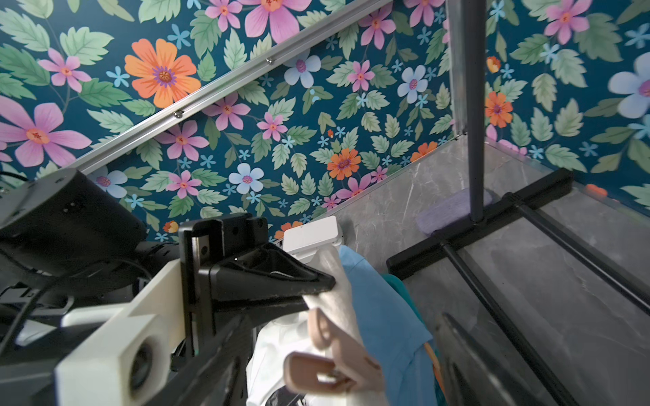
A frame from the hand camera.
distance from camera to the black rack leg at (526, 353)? About 30.6 centimetres from the camera.
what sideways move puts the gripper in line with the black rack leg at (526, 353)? That's 25.5 centimetres right.
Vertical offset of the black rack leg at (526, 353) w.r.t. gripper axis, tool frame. Target offset 22.4 centimetres down.
